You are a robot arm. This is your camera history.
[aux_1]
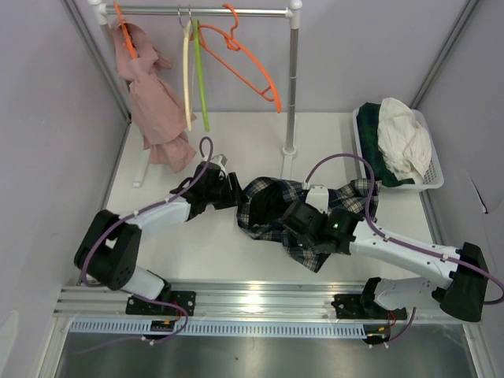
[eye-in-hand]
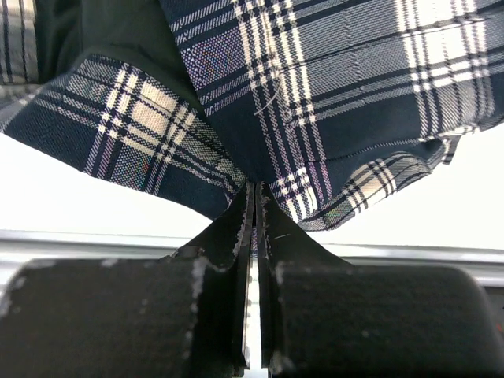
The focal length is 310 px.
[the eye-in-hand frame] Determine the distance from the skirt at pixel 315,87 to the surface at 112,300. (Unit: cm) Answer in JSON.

{"answer_cm": 14}

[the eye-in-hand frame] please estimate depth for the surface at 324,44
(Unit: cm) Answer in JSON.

{"answer_cm": 15}

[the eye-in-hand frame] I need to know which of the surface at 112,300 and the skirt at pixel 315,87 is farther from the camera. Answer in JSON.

{"answer": "skirt at pixel 315,87"}

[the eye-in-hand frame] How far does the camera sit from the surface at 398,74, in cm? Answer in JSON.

{"answer_cm": 15}

